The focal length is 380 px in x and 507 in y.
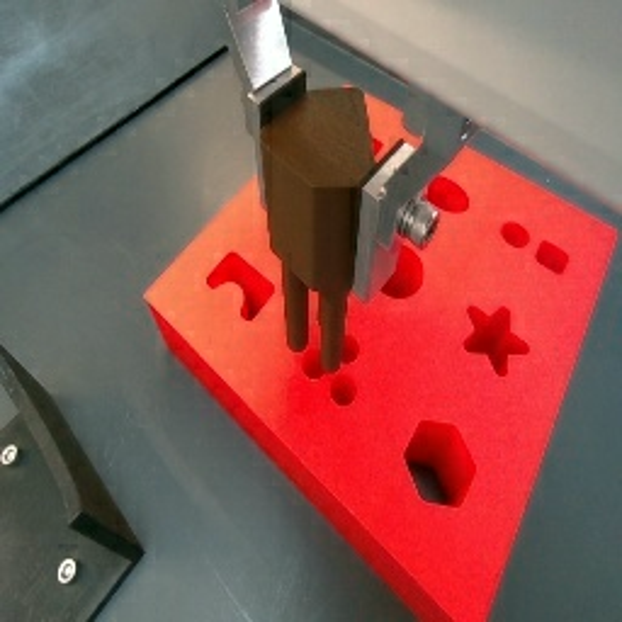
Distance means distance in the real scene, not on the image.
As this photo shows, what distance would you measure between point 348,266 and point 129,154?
0.330 m

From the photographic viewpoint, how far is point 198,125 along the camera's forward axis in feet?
1.308

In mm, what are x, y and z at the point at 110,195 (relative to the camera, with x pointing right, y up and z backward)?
(-183, 82, -356)

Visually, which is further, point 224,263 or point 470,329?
point 224,263

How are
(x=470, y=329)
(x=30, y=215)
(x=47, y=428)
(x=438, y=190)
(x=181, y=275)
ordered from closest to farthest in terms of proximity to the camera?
1. (x=47, y=428)
2. (x=470, y=329)
3. (x=181, y=275)
4. (x=438, y=190)
5. (x=30, y=215)

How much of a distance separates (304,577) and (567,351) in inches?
7.10

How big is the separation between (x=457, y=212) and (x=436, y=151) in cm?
20.6

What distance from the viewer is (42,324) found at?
0.294m

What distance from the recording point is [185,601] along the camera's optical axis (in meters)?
0.212

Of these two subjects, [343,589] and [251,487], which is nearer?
[343,589]

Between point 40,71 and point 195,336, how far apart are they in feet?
0.982

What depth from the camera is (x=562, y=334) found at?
0.223 metres

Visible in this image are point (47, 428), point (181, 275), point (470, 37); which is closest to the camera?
point (470, 37)

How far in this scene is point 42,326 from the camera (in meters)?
0.293

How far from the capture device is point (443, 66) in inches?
2.87

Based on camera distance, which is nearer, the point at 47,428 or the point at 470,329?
the point at 47,428

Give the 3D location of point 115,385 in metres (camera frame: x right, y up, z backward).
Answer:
(-0.135, -0.040, -0.270)

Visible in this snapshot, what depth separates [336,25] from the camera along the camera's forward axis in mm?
91

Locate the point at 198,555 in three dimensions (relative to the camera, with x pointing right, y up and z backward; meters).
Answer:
(-0.062, -0.108, -0.222)

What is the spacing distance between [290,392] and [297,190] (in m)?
0.110

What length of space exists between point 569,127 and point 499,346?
0.645 ft

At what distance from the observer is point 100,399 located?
266 mm

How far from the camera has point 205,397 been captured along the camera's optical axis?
26.5 cm
